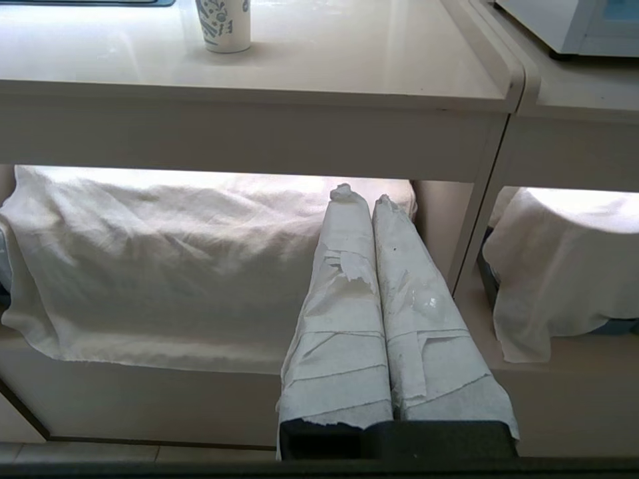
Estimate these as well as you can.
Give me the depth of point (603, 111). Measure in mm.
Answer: 420 mm
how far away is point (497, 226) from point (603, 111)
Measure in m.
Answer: 0.38 m
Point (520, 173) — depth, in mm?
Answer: 487 mm
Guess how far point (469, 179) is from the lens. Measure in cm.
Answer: 50 cm
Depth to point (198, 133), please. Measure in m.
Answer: 0.47 m
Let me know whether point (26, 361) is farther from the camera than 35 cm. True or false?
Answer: True
